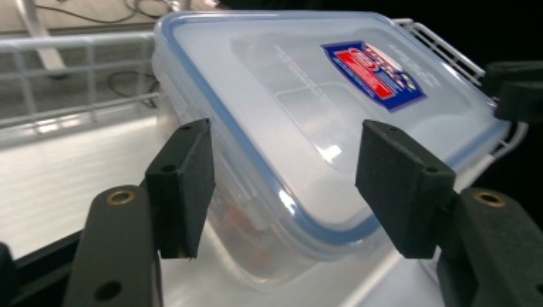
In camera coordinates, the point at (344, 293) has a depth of 0.378 meters.
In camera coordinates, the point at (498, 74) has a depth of 0.210 meters.
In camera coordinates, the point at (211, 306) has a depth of 0.300 meters.
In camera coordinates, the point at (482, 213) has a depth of 0.070 meters.
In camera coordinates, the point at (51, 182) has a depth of 0.329 meters.
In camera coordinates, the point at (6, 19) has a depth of 1.290 meters.
